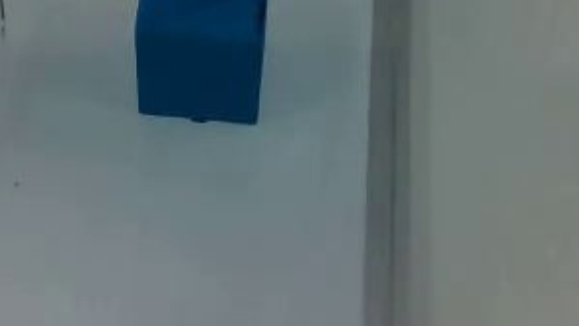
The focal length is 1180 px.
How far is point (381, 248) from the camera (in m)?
0.443
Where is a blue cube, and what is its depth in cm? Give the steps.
Pixel: (199, 30)
Endpoints: (135, 27), (263, 38)
Span in the image = √((263 - 135)² + (38 - 27)²) = 128 px
Real span ≈ 4.8 cm
Distance = focal length × real span / span in the image = 1180 × 4.8 / 128 = 44.2 cm
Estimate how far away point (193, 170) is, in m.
0.463
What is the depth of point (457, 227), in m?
0.453
